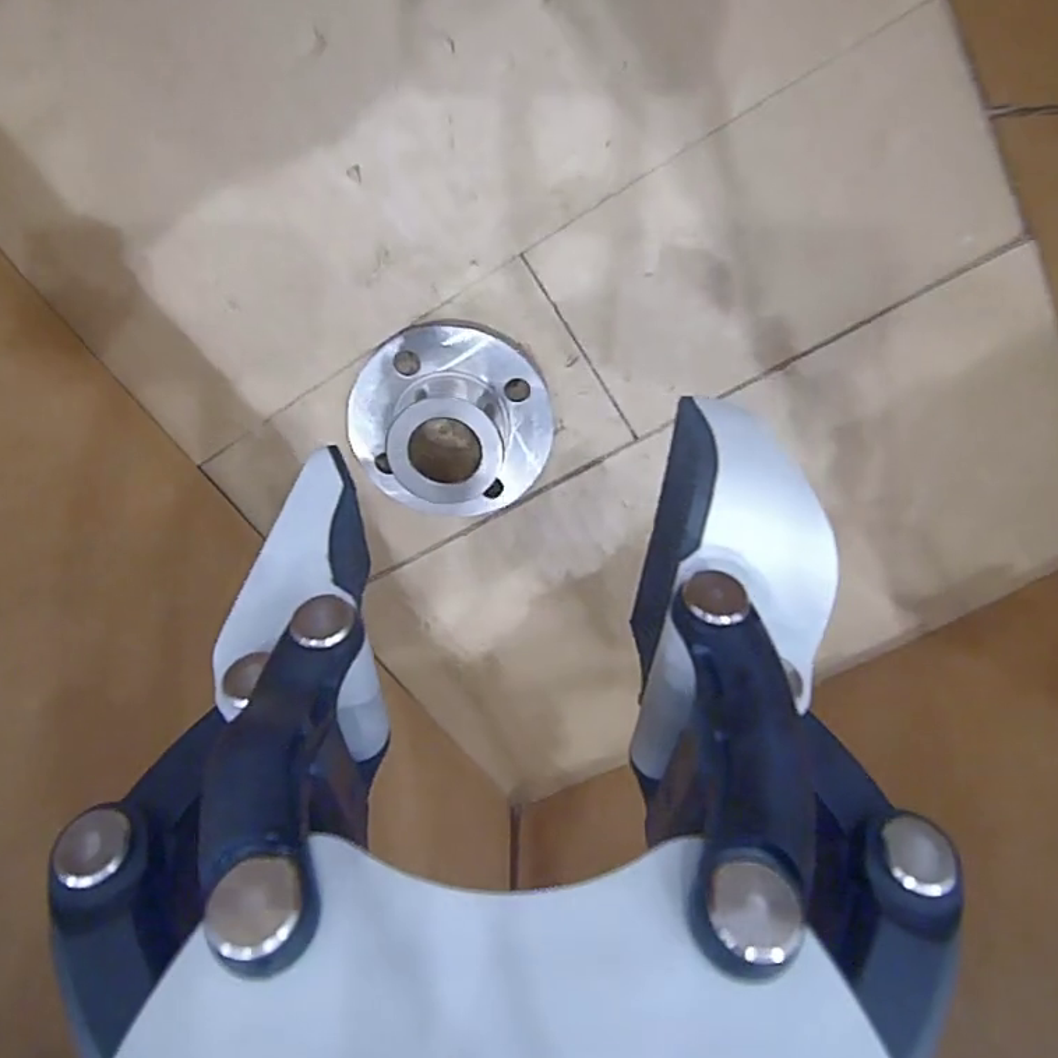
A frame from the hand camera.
(1) Does the metal flange measure less than 3.3 cm from side to side? Return a boolean.
Solution: false
(2) Depth estimate for the metal flange, please. Report lengths in cm. Leave out the unit.
Solution: 17.9
